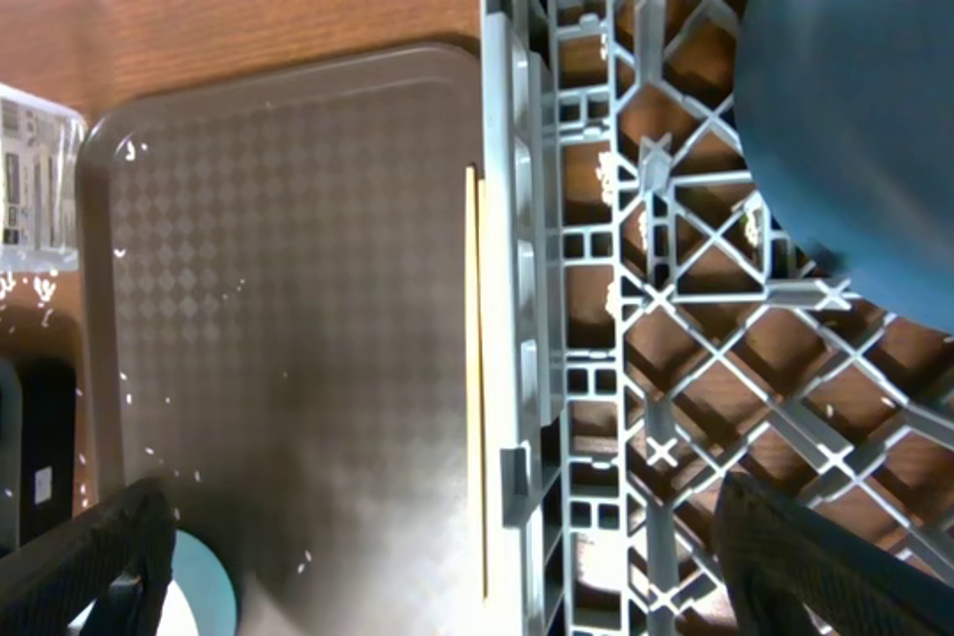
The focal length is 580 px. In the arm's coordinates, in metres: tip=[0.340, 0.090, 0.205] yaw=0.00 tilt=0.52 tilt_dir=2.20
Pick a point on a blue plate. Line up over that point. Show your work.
Blue plate: at (896, 159)
Spot straight below the gripper: (580, 381)
Error right in the image ~ 0.101 m
Error up in the image ~ 0.081 m
Image right, in the arm's axes = (cos(yaw), sin(yaw)) = (cos(0.00), sin(0.00)) = (1.000, 0.000)
Image up, in the arm's axes = (-sin(yaw), cos(yaw)) = (0.000, 1.000)
Move = error right * image right + error up * image up = 0.101 * (1.000, 0.000) + 0.081 * (0.000, 1.000) = (0.101, 0.081) m
Target = tip + move = (0.340, 0.090) + (0.101, 0.081) = (0.441, 0.171) m
Length of the move = sqrt(0.101**2 + 0.081**2) = 0.129 m
Lined up to begin with (within 0.02 m)? 0.129 >= 0.02, so no
